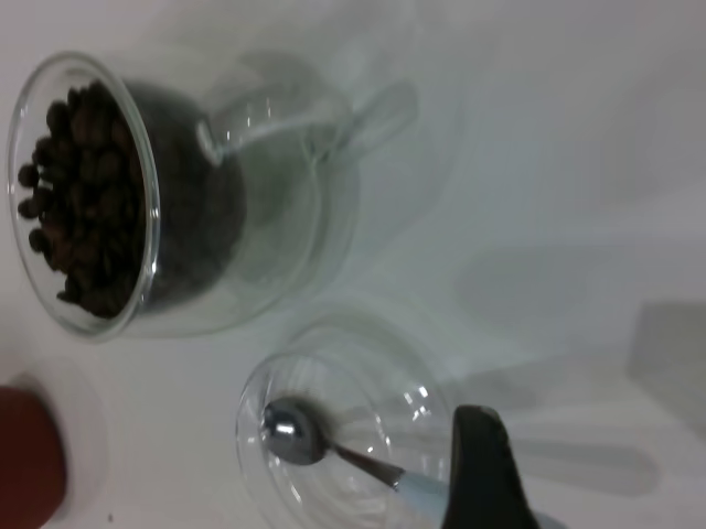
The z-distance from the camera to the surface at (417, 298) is 8.7 in.
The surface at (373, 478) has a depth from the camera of 9.5 in.
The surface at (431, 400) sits 8.7 in from the camera.
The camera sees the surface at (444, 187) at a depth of 8.3 in.
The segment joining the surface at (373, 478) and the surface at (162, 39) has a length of 8.1 in.
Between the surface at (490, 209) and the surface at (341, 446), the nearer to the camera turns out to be the surface at (490, 209).
